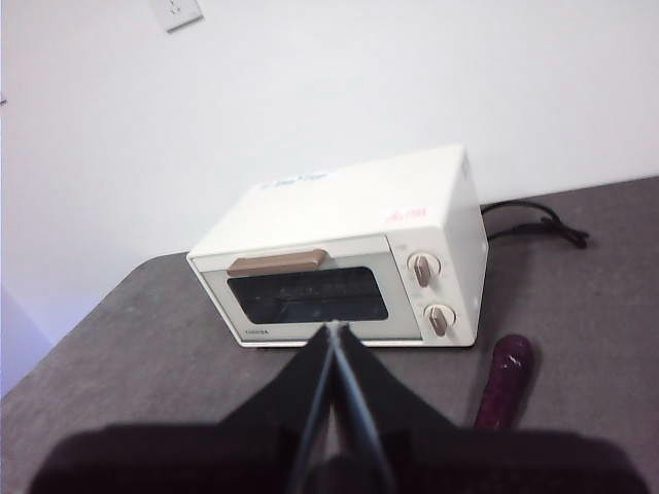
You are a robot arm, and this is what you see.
Input: From the wrist camera, does the eggplant @ [506, 386] show up left or right of the gripper?
Output: The eggplant @ [506, 386] is positioned to the gripper's right.
Input: Is it an upward or downward move in the gripper's image to point at the eggplant @ [506, 386]?
Output: Aiming the end effector at the eggplant @ [506, 386] requires, in the camera image, a move down.
Input: Check the distance from my fingertips to the oven @ [340, 269].
Output: The oven @ [340, 269] lies roughly 432 mm from the fingertips.
Input: Along the approach axis only, how far from the fingertips to the eggplant @ [506, 386]?
Output: For the fingertips to be even with the eggplant @ [506, 386], the arm must advance 290 mm.
